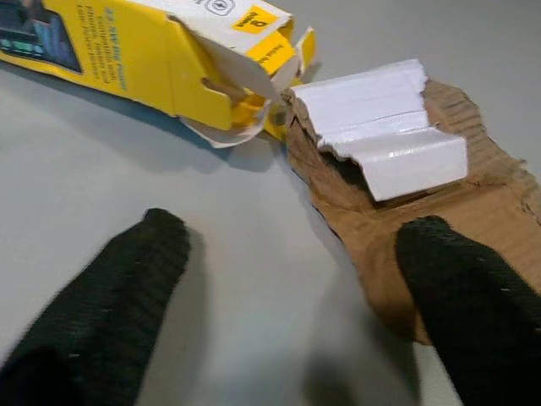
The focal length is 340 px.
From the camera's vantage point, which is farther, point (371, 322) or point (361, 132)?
point (361, 132)

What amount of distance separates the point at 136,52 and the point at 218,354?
9.9 cm

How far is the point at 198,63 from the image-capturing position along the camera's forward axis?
107mm

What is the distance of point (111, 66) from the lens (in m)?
0.123

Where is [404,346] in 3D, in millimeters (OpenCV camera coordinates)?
(37, 41, 98)

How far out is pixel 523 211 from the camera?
0.130m

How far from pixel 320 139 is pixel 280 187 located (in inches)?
0.99

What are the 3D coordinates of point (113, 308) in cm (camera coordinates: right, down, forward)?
(-2.8, 1.9, 6.1)

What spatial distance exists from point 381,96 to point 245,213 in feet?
0.258

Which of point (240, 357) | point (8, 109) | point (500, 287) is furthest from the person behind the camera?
point (8, 109)

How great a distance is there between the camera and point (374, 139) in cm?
13.2

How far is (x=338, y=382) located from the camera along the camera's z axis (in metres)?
0.089

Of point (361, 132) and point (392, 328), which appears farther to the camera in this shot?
point (361, 132)

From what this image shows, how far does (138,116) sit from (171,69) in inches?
1.61

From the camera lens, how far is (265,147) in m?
0.144

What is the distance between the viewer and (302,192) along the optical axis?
13.0cm

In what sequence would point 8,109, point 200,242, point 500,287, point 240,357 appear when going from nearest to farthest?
point 500,287 < point 240,357 < point 200,242 < point 8,109

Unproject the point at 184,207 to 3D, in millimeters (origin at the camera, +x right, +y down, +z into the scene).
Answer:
(-30, 2, 117)

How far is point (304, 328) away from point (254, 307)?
0.015 m

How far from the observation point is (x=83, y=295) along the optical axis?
0.202ft

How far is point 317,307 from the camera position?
100mm

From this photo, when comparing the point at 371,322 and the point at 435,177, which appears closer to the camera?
the point at 371,322

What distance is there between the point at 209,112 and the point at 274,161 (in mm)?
35
